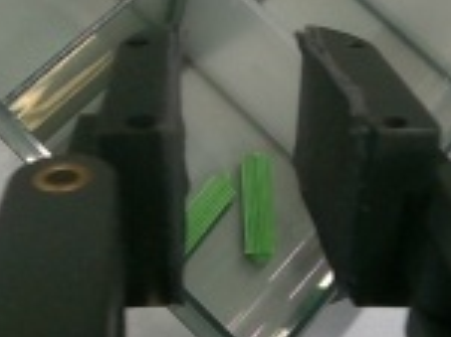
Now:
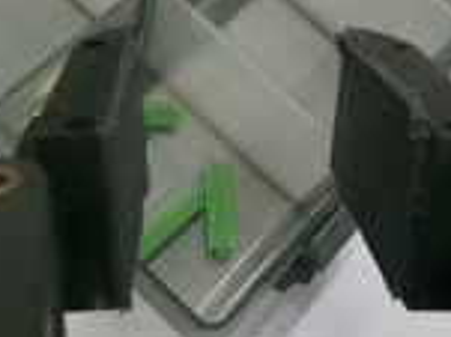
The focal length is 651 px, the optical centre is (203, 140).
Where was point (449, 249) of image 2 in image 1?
on the gripper
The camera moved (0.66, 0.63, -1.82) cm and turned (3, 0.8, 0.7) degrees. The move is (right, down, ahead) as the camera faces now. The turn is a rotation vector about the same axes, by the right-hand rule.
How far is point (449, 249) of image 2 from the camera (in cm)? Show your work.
Match in image 1: it moves with the camera, so can't triangulate
Depth by eye ≈ 8.8 cm
